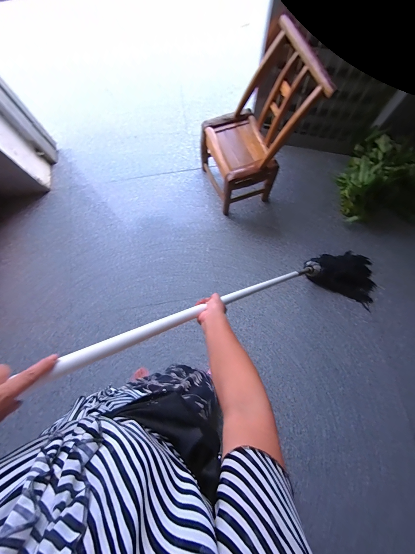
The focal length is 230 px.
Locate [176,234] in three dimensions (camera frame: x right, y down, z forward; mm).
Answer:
(-171, -234, 1288)

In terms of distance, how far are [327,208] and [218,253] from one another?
64.9 cm

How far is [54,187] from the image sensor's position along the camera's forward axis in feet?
4.479

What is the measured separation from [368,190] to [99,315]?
1.442 meters

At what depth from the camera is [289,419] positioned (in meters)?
1.091

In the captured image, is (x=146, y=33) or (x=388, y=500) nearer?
(x=388, y=500)

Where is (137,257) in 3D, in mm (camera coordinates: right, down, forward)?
(-382, -109, 1269)

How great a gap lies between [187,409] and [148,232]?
103.4 centimetres

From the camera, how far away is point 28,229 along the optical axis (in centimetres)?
130.9

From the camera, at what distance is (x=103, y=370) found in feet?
3.741

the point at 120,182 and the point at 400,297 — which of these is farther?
the point at 120,182

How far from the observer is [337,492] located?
1.018 meters

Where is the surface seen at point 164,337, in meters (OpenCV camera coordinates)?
(-0.217, 0.304, 1.176)

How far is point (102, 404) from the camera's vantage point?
1.350ft

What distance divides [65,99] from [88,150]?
39.6 centimetres

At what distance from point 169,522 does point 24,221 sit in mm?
1591

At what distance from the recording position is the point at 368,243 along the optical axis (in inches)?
48.33

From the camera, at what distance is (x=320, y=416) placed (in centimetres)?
109.1

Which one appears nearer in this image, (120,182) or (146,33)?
(120,182)

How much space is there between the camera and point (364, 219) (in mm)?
1217

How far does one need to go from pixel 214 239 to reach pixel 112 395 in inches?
38.35
